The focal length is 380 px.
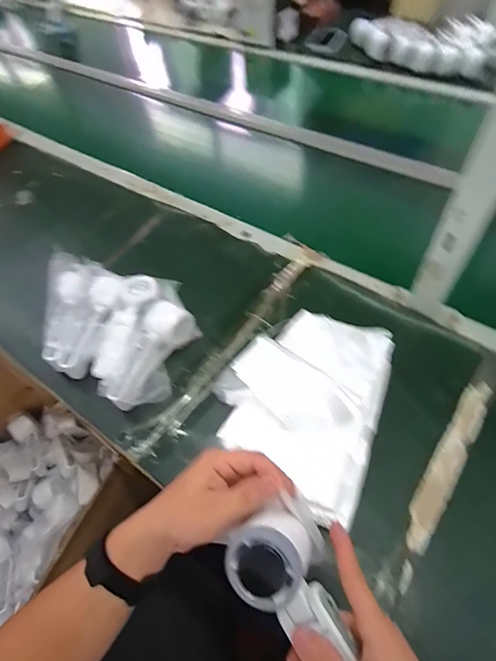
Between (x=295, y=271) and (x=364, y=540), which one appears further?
(x=295, y=271)

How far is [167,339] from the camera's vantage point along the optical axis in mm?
542

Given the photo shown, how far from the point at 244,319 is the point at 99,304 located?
0.218 metres

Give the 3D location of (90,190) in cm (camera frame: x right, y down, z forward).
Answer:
(-34.1, -30.2, 82.7)

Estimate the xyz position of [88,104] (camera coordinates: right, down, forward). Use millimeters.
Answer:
(-650, -918, 1569)

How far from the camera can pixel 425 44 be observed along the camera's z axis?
0.976 meters

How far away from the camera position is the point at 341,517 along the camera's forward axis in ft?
1.287

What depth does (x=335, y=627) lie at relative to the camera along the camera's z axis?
271 mm

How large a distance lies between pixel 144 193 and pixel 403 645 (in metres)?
0.805

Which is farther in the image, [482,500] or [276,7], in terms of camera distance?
[276,7]

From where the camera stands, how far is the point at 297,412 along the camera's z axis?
1.447 feet

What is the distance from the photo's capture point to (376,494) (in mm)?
466

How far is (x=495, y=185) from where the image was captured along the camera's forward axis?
401 millimetres

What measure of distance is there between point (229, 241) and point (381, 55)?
0.775 metres

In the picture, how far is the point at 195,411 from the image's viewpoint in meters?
0.510

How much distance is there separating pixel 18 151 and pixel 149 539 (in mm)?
970

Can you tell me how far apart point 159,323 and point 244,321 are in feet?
0.420

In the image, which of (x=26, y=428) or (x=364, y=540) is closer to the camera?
(x=364, y=540)

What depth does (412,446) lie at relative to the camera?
486 millimetres

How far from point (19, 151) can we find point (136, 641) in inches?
40.34

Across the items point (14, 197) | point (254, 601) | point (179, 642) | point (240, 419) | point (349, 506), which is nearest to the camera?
point (254, 601)

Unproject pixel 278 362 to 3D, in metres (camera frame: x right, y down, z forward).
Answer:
(0.036, 0.039, 0.457)

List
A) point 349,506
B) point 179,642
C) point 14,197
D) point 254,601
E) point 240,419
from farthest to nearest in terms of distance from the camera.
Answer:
point 14,197 > point 179,642 > point 240,419 > point 349,506 > point 254,601
